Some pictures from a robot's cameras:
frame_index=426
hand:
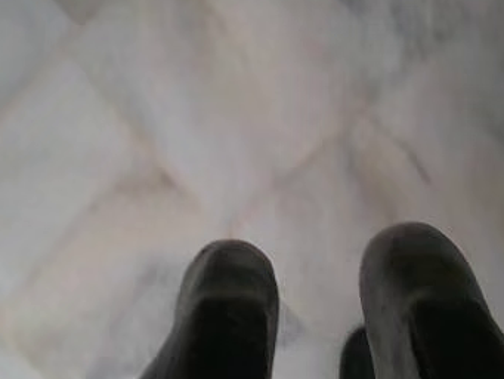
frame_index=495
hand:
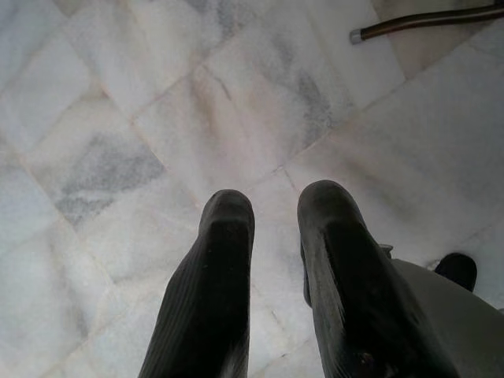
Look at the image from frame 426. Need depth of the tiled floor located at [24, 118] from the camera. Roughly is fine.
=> 69 centimetres
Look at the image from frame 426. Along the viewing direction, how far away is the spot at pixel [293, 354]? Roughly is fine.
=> 65 centimetres
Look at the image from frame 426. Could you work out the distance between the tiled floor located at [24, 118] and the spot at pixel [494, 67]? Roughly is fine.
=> 52 centimetres
